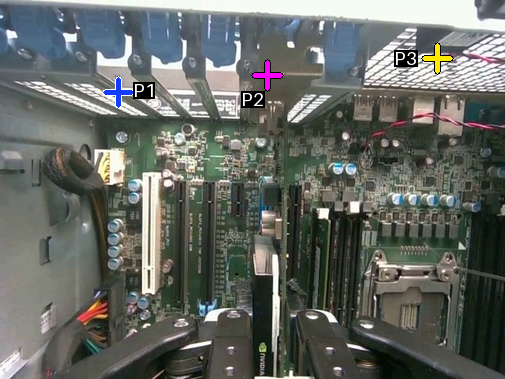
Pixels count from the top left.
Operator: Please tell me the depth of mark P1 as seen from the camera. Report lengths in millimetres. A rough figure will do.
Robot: 146
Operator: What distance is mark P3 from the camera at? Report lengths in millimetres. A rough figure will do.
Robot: 139
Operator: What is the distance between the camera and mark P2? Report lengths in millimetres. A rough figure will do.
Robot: 115
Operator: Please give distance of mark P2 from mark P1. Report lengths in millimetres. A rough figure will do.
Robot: 76
